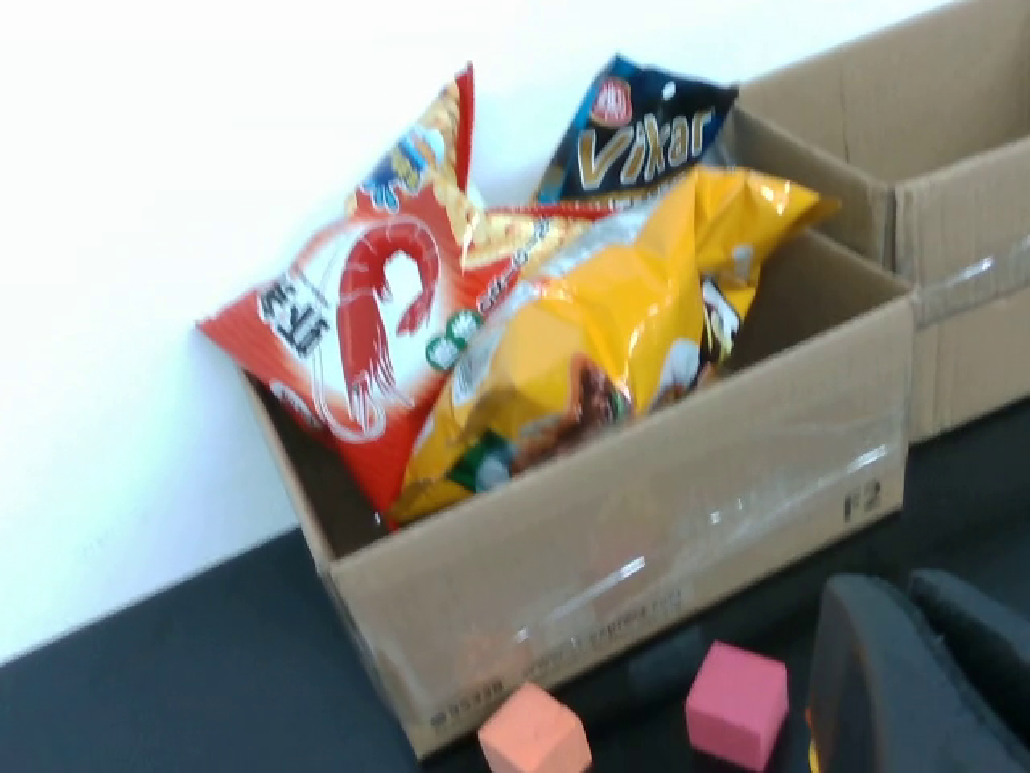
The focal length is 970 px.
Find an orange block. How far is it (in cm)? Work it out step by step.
Location: (535, 733)
Opposite edges: (480, 728), (583, 728)
Span in the image = 583 − 480 = 103 px
True span ≈ 4.8 cm
Distance = focal length × true span ÷ span in the image = 970 × 4.8 ÷ 103 = 45.2 cm
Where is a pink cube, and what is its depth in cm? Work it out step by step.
Location: (737, 693)
Opposite edges: (691, 688), (782, 723)
Span in the image = √((782 − 691)² + (723 − 688)²) = 97 px
True span ≈ 4.5 cm
Distance = focal length × true span ÷ span in the image = 970 × 4.5 ÷ 97 = 45.0 cm
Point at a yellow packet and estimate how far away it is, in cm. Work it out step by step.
Location: (613, 329)
Opposite edges: (405, 471), (810, 192)
Span in the image = √((810 − 405)² + (471 − 192)²) = 492 px
True span ≈ 22.8 cm
Distance = focal length × true span ÷ span in the image = 970 × 22.8 ÷ 492 = 45.0 cm
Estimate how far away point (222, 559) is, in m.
0.634
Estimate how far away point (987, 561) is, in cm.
51.7
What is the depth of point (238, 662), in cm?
56.8
